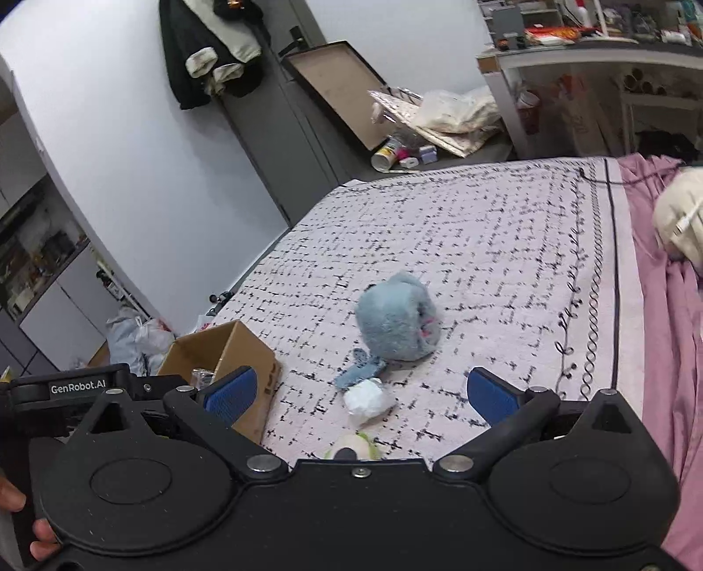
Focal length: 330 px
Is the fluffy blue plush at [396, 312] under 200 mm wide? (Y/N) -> Y
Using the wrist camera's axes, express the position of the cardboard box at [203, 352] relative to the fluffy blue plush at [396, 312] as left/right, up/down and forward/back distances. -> Left by 266 mm, down by 71 mm and forward by 135 mm
